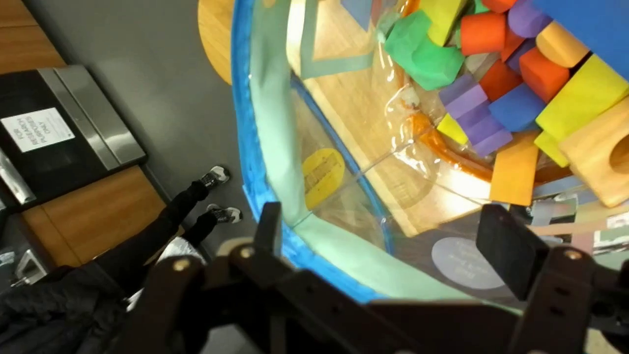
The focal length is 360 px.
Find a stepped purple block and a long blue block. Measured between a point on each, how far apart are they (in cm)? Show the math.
Stepped purple block: pixel (462, 96), depth ≈ 35.2 cm
Long blue block: pixel (516, 108), depth ≈ 33.8 cm
Offset across the image ≈ 4.8 cm
Depth offset = 35.2 − 33.8 = 1.4 cm
Distance = √(offset across the image² + depth offset²) = √(4.8² + 1.4²) = 5.0 cm
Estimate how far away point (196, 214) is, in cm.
224.0
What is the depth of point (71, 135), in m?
2.11
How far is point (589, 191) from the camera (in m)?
0.34
